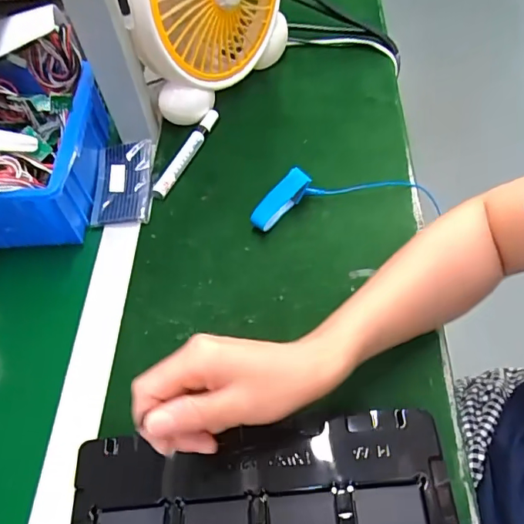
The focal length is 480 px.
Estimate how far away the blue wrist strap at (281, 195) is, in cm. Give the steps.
Edges: (306, 173), (254, 228)
True size parallel to the image plane ≈ 7.9 cm
Apparent size = sqrt((306 - 254)^2 + (228 - 173)^2) = 76 px
Depth = focal length * true size / apparent size = 480 * 7.9 / 76 = 49.9 cm
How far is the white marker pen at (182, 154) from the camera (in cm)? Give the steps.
Edges: (217, 111), (155, 198)
True size parallel to the image plane ≈ 12.6 cm
Apparent size = sqrt((217 - 155)^2 + (198 - 111)^2) = 107 px
Depth = focal length * true size / apparent size = 480 * 12.6 / 107 = 56.5 cm
